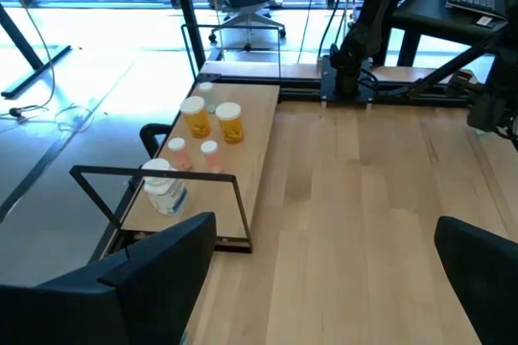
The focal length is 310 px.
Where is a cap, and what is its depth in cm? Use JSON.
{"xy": [228, 110], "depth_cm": 55.1}
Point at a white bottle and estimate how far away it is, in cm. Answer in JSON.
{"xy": [166, 190], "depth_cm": 44.5}
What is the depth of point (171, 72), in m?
2.370
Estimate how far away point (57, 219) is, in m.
1.498
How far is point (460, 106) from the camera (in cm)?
73.5
